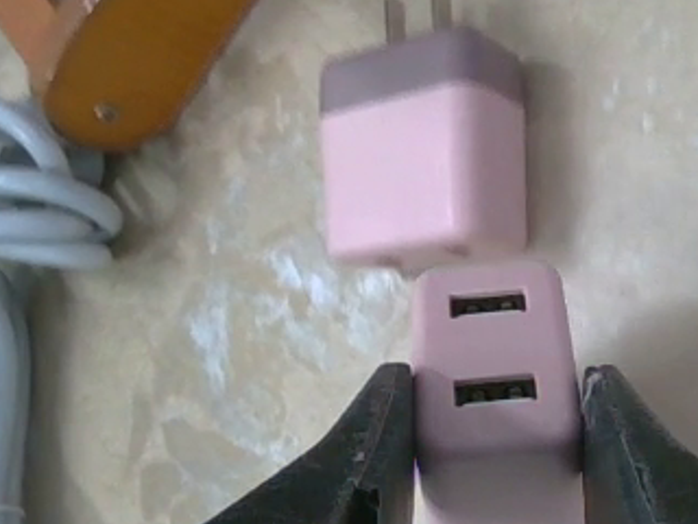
**Question:** I need to know: is pixel (439,477) nearer the camera than pixel (245,348) is? Return a boolean.
**Answer:** true

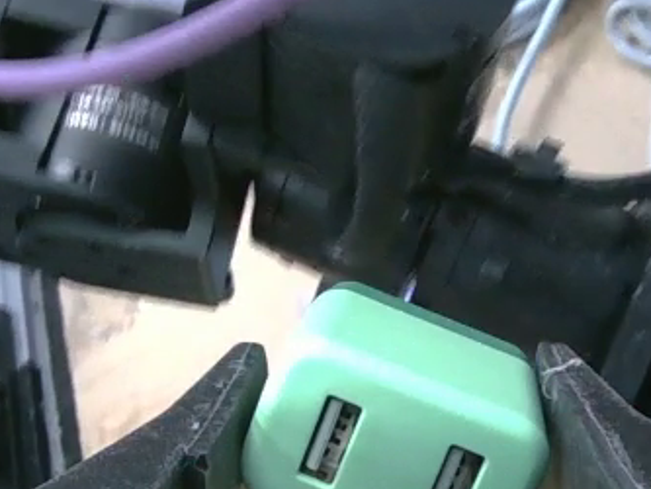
**Question:** I need to know: is pixel (292,378) nearer the camera than pixel (476,321) is? Return a boolean.
**Answer:** true

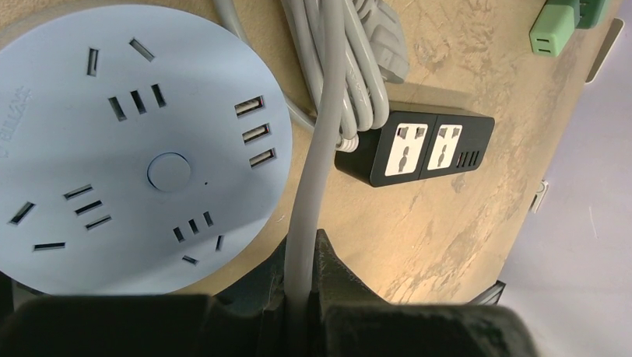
**Question:** I need to know: is pixel (48,319) nearer the camera than pixel (445,75) is? Return a boolean.
**Answer:** true

